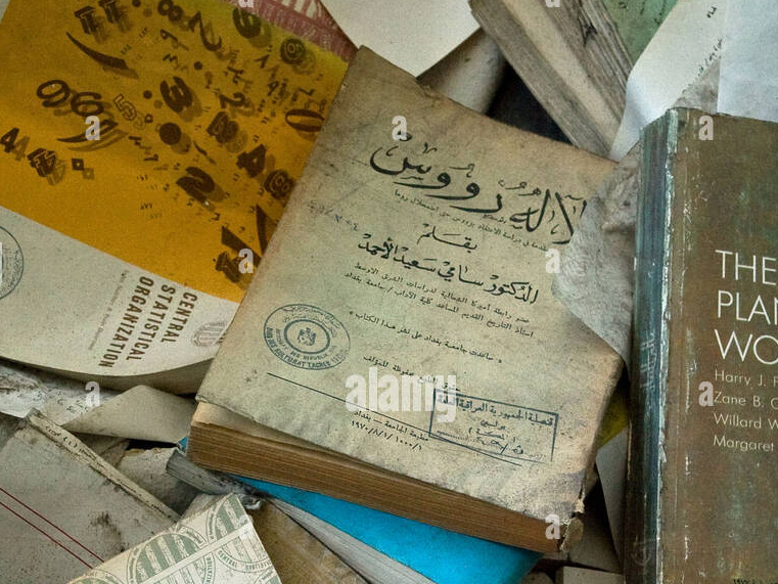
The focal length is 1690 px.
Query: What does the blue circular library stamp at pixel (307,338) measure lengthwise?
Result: It's 42 millimetres long.
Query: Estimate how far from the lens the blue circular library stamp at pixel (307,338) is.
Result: About 800 millimetres.
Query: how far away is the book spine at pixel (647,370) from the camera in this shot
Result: Somewhere near 788 millimetres.
